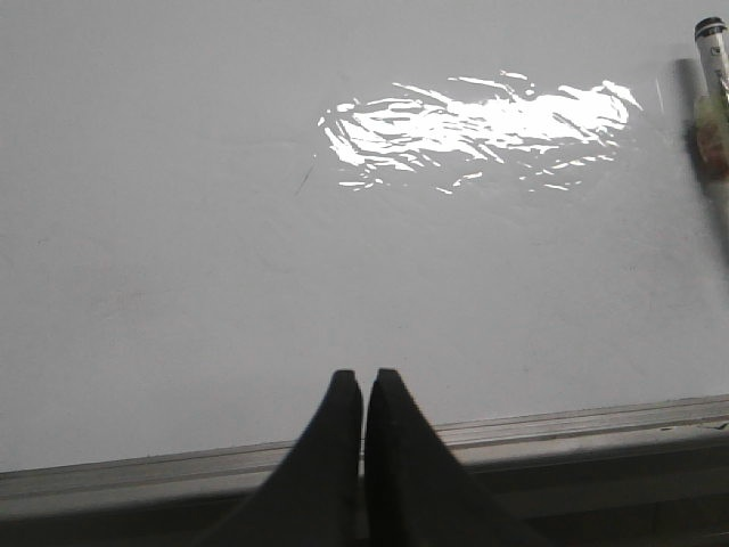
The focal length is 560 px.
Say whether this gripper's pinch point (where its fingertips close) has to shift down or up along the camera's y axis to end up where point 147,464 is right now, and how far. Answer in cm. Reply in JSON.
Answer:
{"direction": "down", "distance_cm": 5.2}

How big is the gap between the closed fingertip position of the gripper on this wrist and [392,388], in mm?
17

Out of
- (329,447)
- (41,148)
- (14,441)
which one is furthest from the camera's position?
(41,148)

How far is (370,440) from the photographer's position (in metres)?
0.095

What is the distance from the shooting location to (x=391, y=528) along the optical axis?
68mm

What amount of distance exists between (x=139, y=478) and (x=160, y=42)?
0.674ft

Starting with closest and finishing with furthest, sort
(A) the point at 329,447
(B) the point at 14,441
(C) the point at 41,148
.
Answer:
(A) the point at 329,447
(B) the point at 14,441
(C) the point at 41,148

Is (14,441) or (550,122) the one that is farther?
(550,122)

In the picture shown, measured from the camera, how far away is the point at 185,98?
0.914 feet

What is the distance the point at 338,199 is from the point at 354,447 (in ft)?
0.626

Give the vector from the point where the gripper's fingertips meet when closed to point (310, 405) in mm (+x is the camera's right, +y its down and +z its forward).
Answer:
(-23, 32, 119)

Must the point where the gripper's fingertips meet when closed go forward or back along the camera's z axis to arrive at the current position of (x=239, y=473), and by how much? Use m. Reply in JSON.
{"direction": "forward", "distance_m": 0.110}

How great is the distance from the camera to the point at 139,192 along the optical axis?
261mm

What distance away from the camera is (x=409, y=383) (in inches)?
9.48

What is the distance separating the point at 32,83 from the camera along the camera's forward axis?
0.904 ft

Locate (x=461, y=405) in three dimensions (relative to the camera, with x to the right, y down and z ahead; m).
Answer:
(0.041, 0.065, 0.239)

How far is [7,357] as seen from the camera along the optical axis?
23.4 cm

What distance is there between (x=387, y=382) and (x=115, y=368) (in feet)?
0.559

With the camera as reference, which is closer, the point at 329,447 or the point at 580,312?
the point at 329,447

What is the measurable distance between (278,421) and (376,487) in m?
0.150

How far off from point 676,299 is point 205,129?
23.4cm

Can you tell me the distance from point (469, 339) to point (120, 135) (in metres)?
0.190

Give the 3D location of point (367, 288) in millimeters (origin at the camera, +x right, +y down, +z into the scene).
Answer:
(1, 17, 252)

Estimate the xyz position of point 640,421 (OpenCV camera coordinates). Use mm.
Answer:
(117, 72, 240)

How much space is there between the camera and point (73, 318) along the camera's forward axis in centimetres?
24.1

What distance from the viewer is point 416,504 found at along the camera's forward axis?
6.9cm
